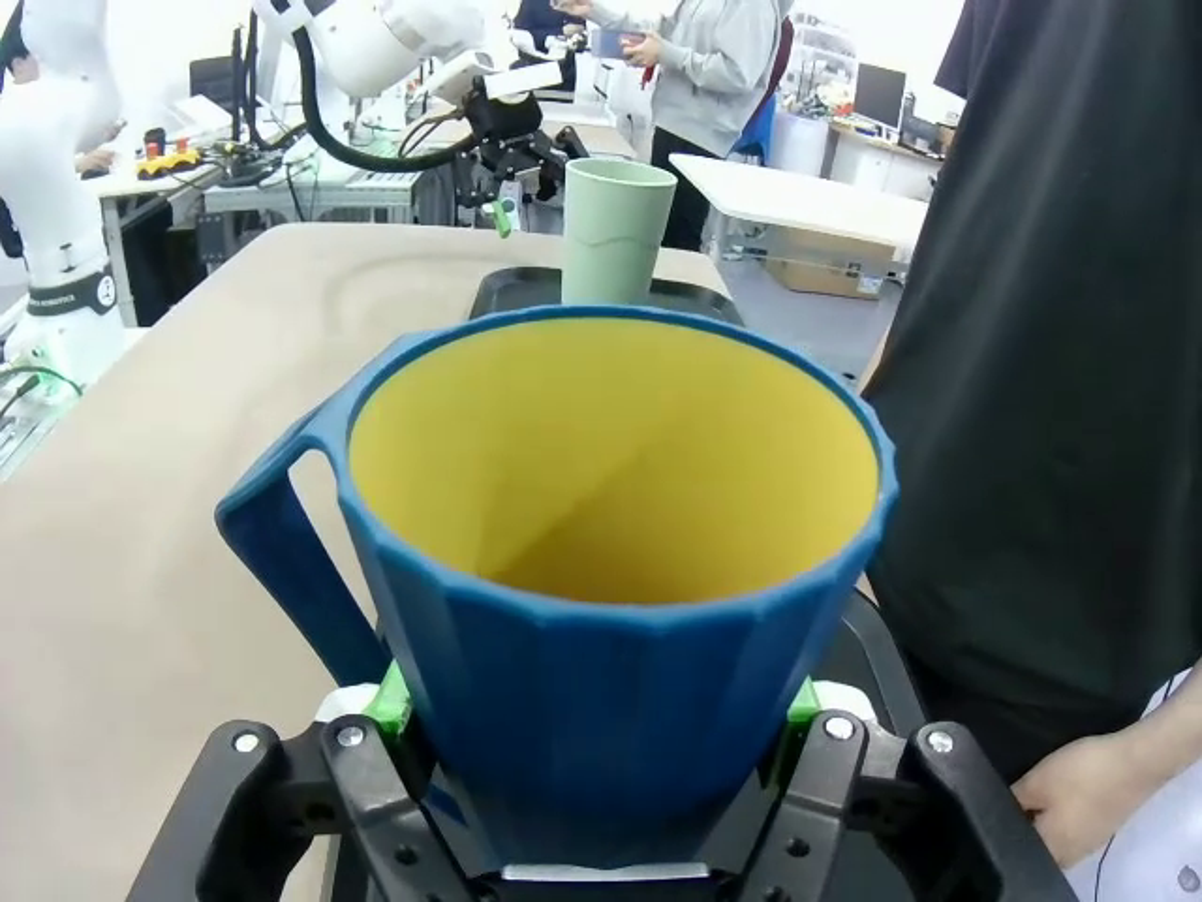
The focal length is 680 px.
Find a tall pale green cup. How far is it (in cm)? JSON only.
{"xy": [620, 198], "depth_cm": 48.4}
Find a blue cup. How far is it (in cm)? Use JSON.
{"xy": [615, 508], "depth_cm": 13.6}
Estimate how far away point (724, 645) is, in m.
0.067
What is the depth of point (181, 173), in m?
1.561
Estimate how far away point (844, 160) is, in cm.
396.2
